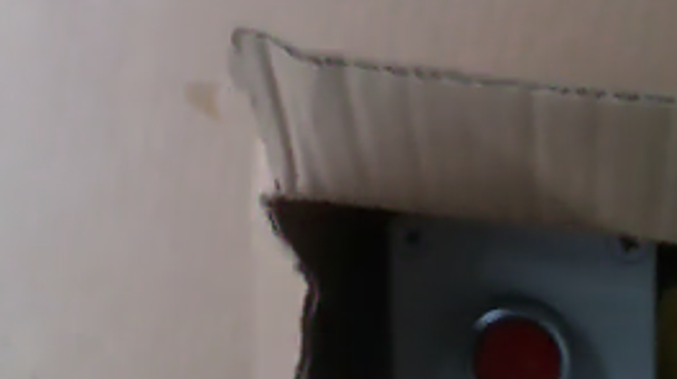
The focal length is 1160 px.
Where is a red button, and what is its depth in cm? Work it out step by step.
Position in the image: (519, 349)
Opposite edges: (475, 361), (562, 361)
Span in pixels = 562 - 475 = 87 px
True span ≈ 2.2 cm
Distance from the camera = focal length * true span / span in pixels = 1160 * 2.2 / 87 = 29.3 cm
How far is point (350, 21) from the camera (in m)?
0.398
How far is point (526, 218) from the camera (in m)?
0.241
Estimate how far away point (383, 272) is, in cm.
31.4
